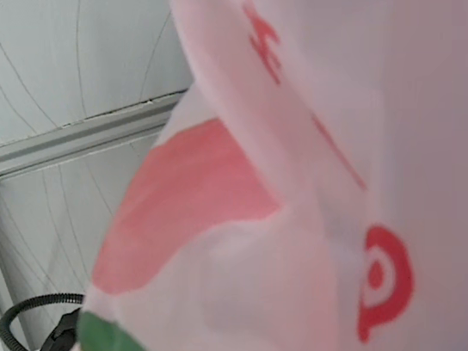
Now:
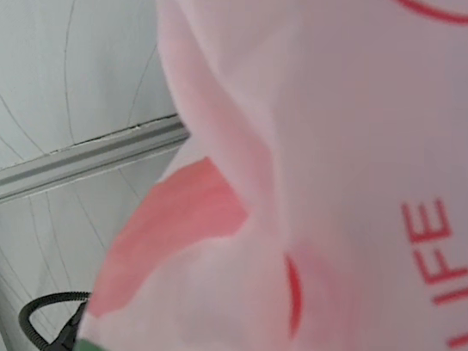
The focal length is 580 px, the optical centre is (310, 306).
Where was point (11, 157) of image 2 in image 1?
[24, 129]
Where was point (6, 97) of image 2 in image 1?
[19, 68]
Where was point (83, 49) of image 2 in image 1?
[95, 20]
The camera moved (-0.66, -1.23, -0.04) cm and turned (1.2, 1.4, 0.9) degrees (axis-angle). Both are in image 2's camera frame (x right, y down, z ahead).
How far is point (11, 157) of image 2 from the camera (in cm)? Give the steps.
Match in image 1: (24, 129)
Lens distortion: small, but non-square pixels can throw off triangulation
Depth by eye: about 71.9 cm
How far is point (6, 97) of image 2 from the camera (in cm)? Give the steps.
Match in image 1: (19, 68)
Lens distortion: small, but non-square pixels can throw off triangulation
Depth by eye: about 62.0 cm
